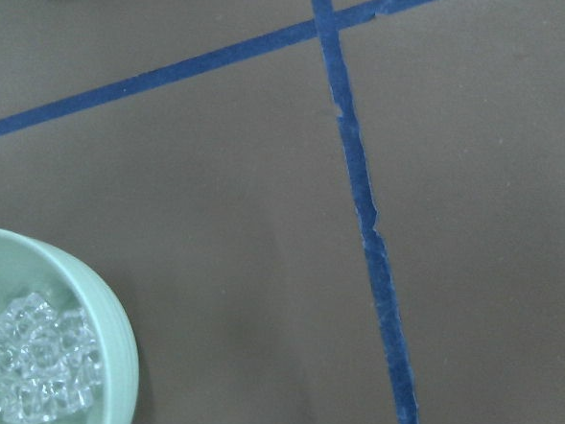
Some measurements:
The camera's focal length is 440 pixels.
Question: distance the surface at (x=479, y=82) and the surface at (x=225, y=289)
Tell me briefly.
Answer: It comes to 15.4 centimeters.

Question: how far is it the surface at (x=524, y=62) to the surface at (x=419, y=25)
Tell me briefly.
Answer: ~5.0 centimeters

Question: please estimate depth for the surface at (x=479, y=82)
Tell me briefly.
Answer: Roughly 20.0 centimeters.

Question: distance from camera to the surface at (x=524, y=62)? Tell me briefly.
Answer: I'd estimate 19.6 centimeters.

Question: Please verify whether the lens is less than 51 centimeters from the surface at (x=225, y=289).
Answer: Yes.

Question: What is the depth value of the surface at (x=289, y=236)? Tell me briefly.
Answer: I'd say 21.6 centimeters.

